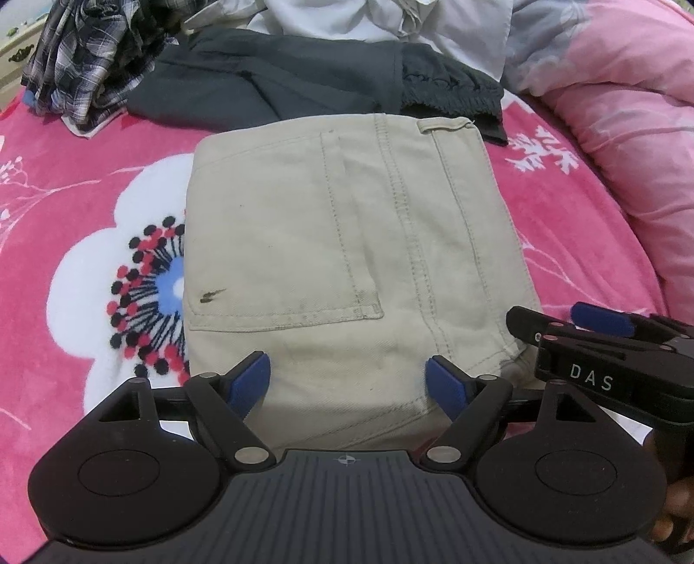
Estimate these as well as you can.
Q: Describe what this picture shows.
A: A black gripper with blue pads is in front of folded beige clothing on a pink floral blanket, with other clothes and bedding behind it.
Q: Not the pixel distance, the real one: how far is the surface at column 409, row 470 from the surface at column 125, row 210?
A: Roughly 25.7 cm in a straight line.
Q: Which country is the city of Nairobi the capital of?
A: Kenya
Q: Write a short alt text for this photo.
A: Gripper reaching toward a folded beige garment on a pink patterned blanket.
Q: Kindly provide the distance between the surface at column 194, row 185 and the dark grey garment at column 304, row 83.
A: Looks like 13.4 cm.
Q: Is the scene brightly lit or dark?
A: Brightly and evenly lit
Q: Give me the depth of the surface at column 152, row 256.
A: 19.4 cm or so.
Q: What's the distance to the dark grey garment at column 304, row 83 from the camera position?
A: The depth is 23.9 cm.
